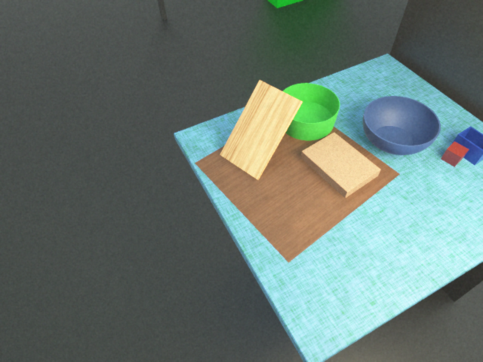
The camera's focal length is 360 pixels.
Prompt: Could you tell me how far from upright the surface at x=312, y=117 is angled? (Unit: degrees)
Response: 90

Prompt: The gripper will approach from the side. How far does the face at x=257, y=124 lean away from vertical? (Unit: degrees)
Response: 48

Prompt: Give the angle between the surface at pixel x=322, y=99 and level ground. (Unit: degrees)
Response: 86

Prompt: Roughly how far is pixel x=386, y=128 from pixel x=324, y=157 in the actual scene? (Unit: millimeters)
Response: 246

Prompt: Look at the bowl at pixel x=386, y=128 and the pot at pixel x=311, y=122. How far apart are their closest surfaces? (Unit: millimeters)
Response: 68

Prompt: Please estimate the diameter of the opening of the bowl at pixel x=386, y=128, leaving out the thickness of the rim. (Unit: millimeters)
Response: 193

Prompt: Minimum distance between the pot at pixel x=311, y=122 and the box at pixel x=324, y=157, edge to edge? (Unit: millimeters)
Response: 18

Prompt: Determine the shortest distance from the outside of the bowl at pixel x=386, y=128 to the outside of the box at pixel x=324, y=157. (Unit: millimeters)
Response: 45

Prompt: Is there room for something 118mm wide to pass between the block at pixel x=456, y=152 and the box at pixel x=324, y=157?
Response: yes

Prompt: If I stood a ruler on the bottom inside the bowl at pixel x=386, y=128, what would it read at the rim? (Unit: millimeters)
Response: 74

